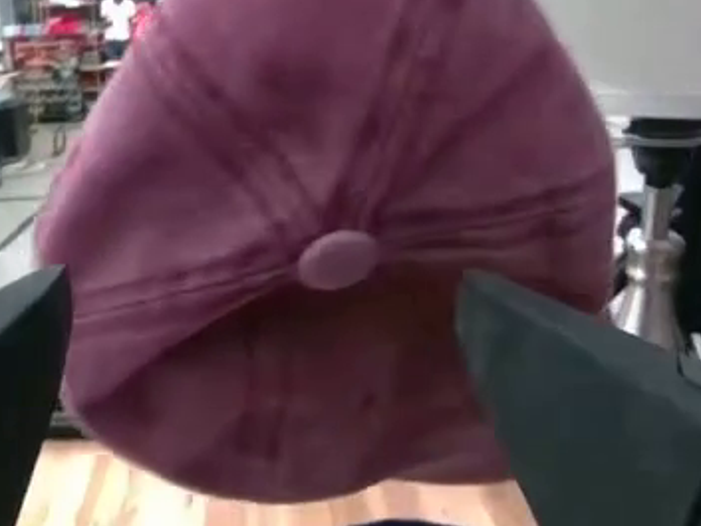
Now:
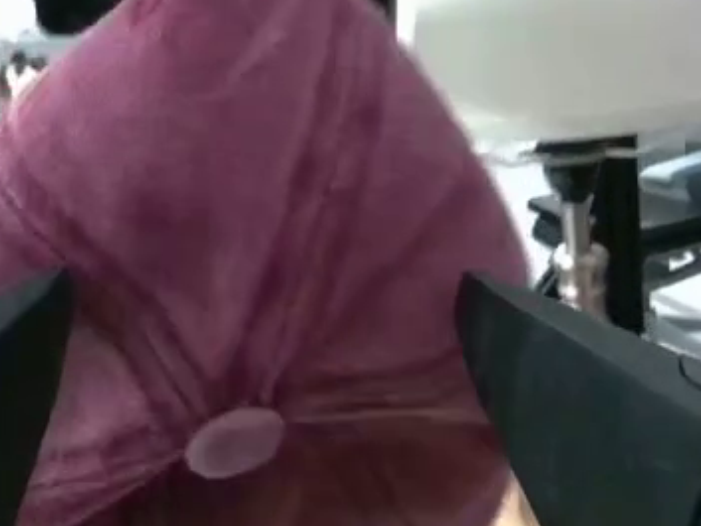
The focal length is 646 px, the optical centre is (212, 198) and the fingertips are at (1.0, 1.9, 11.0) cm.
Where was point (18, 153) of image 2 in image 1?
[174, 33]
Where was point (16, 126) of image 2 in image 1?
[172, 12]
